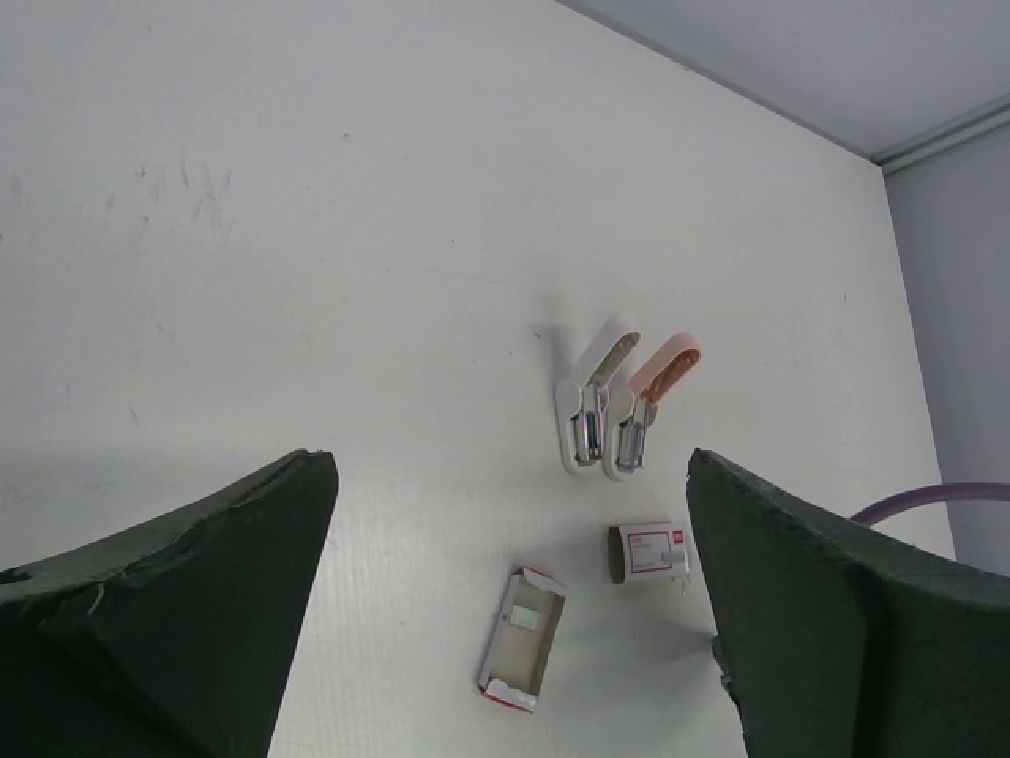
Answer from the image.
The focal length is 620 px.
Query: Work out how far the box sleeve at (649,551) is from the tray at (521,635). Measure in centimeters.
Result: ~11.3 centimeters
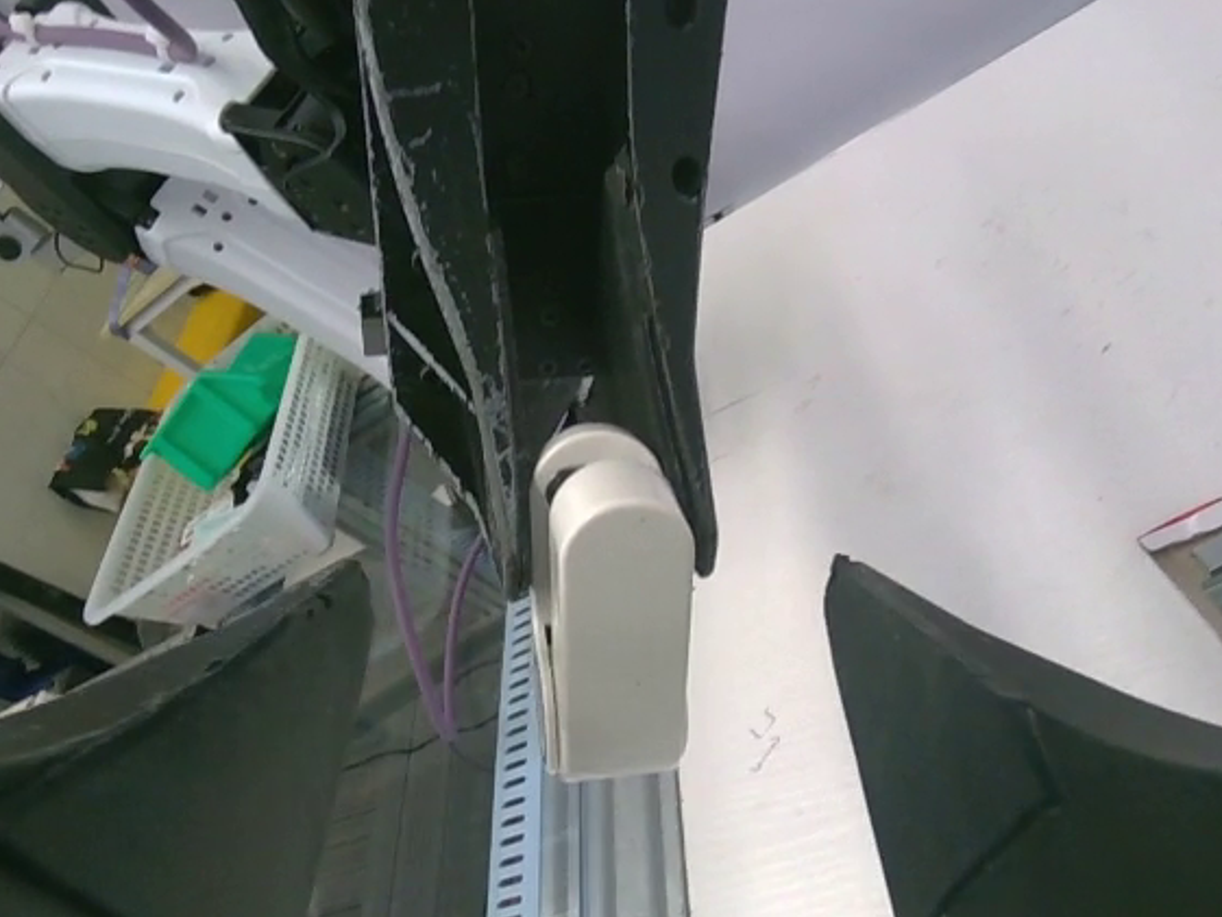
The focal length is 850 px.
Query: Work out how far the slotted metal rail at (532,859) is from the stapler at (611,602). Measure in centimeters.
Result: ~39.3 centimeters
